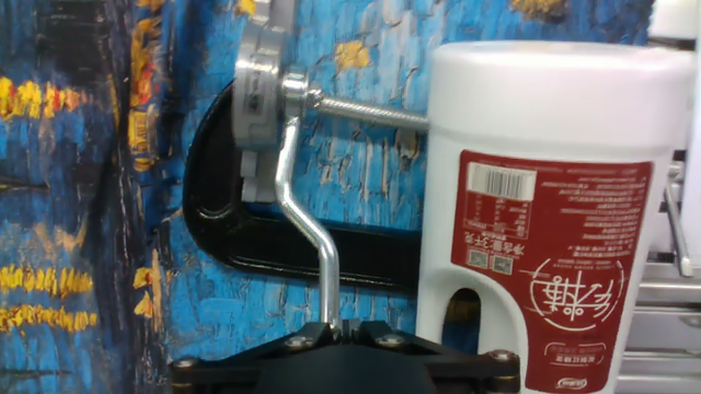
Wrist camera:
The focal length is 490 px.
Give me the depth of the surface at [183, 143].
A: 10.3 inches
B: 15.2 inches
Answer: B
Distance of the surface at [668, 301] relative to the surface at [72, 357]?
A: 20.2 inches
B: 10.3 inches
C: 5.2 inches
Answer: A
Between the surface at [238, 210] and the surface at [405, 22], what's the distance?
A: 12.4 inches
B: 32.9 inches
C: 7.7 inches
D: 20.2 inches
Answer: C
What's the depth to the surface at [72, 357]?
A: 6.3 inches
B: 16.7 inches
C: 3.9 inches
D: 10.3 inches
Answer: B
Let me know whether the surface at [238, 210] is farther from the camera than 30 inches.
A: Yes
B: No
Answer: B
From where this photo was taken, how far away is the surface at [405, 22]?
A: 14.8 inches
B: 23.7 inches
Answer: A
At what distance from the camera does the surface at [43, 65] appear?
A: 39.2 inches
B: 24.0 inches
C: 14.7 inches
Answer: C
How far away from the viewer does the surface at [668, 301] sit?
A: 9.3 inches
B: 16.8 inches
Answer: B
